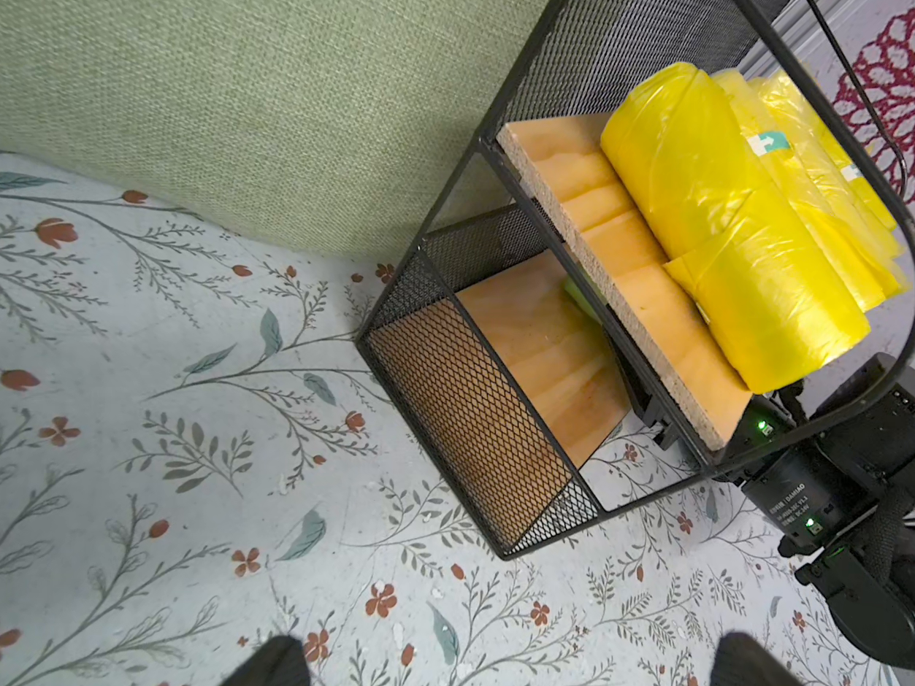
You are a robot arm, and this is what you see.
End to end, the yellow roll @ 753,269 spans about 13 centimeters.
